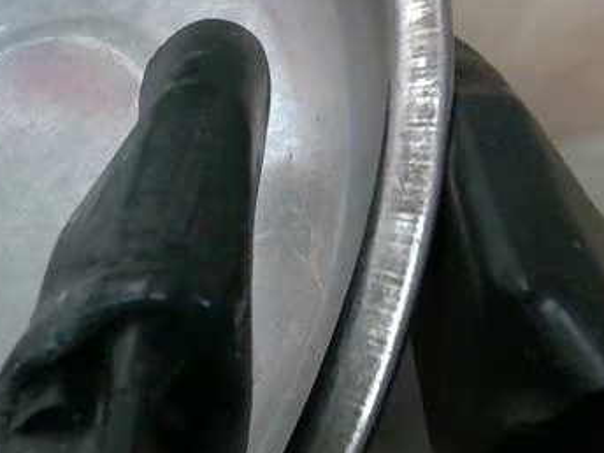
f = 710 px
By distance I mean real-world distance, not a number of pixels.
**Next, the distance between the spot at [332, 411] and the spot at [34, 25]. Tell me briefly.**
Just about 0.138 metres.

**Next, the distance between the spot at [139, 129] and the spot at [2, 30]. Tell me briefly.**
Just about 0.120 metres.

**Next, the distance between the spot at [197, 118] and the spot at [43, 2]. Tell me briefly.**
Just about 0.119 metres.

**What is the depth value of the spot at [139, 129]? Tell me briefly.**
Roughly 0.071 metres from the viewpoint.

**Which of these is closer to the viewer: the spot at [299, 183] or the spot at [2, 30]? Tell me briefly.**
the spot at [299, 183]

